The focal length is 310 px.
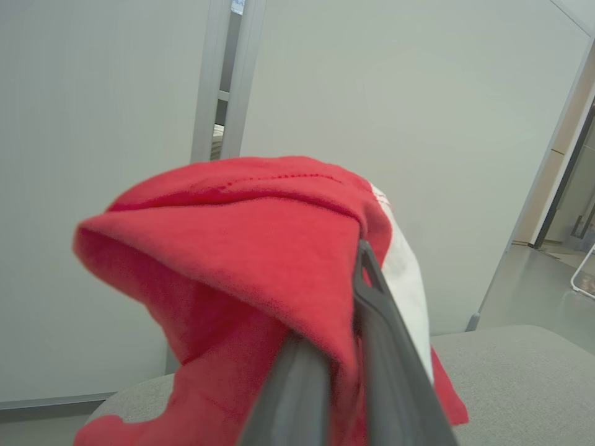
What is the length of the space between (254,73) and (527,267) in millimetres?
3001

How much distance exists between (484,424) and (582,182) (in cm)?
404.3

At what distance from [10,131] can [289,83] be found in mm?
481

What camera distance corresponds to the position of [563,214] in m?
3.093

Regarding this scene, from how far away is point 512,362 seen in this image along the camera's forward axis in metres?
0.546

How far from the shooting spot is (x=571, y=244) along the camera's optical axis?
3163 millimetres

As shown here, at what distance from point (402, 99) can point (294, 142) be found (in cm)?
27.5

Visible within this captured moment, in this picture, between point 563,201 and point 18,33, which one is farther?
point 563,201

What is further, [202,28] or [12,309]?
[12,309]

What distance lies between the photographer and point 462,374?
1.616ft

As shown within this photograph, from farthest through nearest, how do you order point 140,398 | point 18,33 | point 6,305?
point 6,305
point 18,33
point 140,398

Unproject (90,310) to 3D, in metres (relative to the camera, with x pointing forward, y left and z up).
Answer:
(0.685, 0.440, -0.188)

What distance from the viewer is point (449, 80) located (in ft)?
2.343

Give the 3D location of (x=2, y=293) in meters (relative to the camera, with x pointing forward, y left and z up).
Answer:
(0.629, 0.572, -0.138)

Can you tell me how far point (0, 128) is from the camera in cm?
54.4

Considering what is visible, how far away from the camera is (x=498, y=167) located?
2.784ft

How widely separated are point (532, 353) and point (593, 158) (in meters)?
3.845

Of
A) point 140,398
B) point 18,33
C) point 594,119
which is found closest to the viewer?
point 140,398

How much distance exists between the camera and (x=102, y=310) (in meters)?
0.691

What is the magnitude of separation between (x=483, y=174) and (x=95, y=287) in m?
1.016

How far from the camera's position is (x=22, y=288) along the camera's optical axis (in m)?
0.635

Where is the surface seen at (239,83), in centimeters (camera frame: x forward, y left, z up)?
(60.6, 10.6, 26.0)

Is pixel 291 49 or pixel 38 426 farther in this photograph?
pixel 38 426
